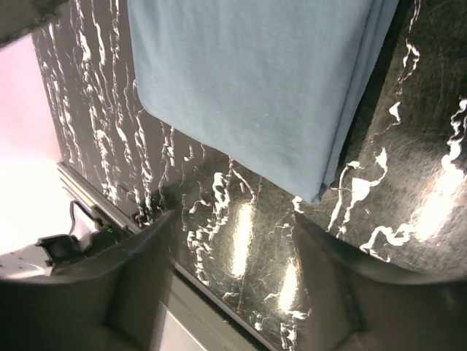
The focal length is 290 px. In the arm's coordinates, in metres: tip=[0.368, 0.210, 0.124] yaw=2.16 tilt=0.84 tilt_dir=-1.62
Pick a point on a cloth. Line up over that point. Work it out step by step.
Cloth: pixel (261, 80)
Where the gripper would land: (309, 172)
Offset right in the image ≈ -0.042 m
Offset up in the image ≈ 0.061 m
Image right, in the arm's axes = (cos(yaw), sin(yaw)) = (cos(2.16), sin(2.16)) = (-0.556, 0.831)
Image up, in the arm's axes = (-sin(yaw), cos(yaw)) = (-0.831, -0.556)
Move = offset right × image right + offset up × image up = -0.042 × (-0.556, 0.831) + 0.061 × (-0.831, -0.556) = (-0.027, -0.069) m
Target = tip + move = (0.368, 0.210) + (-0.027, -0.069) = (0.341, 0.141) m
Length of the move = √((-0.027)² + (-0.069)²) = 0.074 m
Lined up to begin with (within 0.02 m)? 0.074 ≥ 0.02, so no
